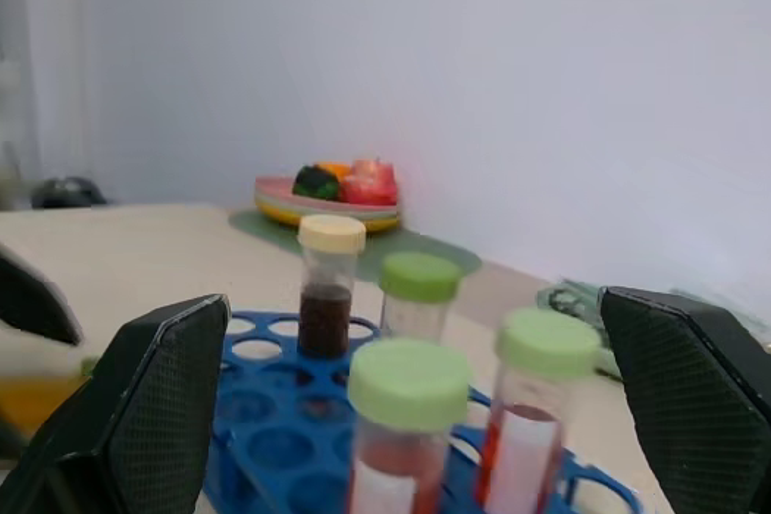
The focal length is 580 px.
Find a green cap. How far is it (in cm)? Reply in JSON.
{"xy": [407, 385], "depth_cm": 15.1}
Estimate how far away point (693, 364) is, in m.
0.075
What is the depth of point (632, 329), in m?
0.091
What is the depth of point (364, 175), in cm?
75.2
